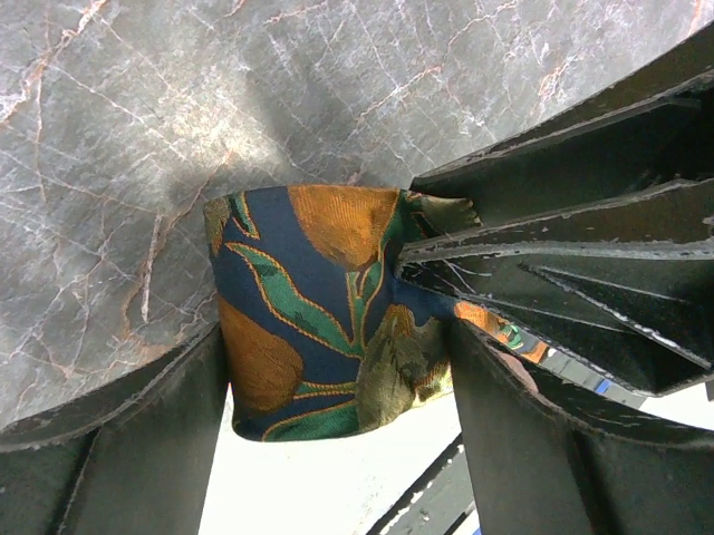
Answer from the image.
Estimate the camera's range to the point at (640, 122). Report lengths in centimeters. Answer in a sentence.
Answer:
The depth of the point at (640, 122) is 11.4 cm.
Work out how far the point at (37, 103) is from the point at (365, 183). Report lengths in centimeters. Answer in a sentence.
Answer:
The straight-line distance between the point at (37, 103) and the point at (365, 183) is 10.0 cm.
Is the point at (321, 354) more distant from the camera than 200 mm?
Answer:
No
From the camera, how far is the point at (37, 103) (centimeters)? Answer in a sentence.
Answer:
The camera sees the point at (37, 103) at a depth of 11.4 cm.
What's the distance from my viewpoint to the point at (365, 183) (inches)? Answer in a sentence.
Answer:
From where the picture was taken, the point at (365, 183) is about 6.8 in away.
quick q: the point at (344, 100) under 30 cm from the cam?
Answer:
Yes
